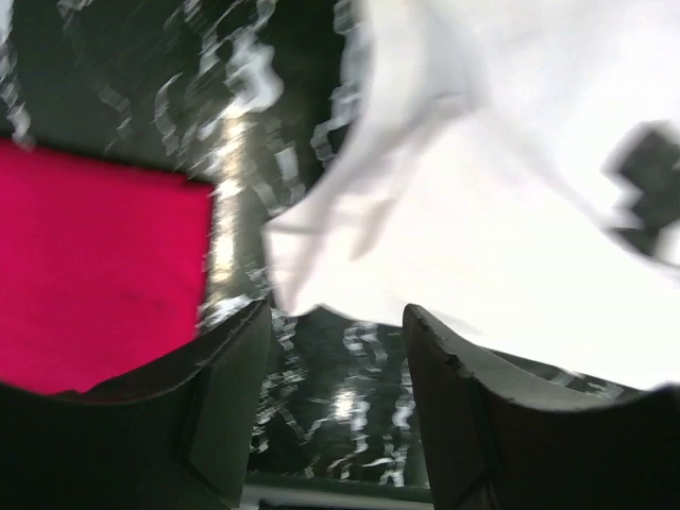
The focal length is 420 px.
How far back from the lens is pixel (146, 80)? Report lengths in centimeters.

22 centimeters.

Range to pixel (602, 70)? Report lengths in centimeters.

It's 23 centimeters away.

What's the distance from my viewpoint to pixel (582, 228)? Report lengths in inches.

I'd say 10 inches.

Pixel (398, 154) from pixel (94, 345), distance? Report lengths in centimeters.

Estimated: 22 centimeters.

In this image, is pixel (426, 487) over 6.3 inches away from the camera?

Yes

